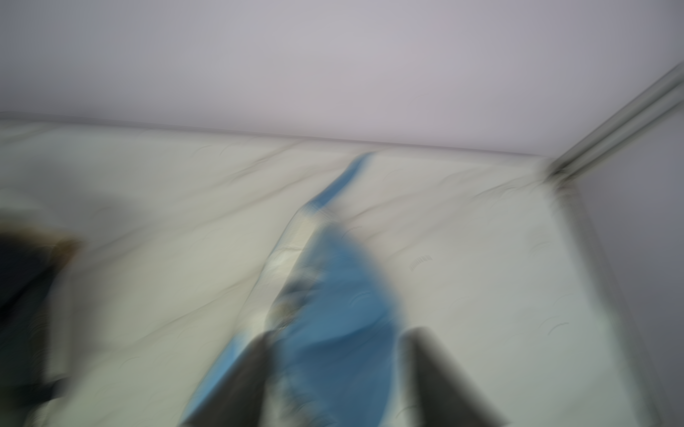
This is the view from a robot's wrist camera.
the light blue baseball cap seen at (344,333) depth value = 23cm.
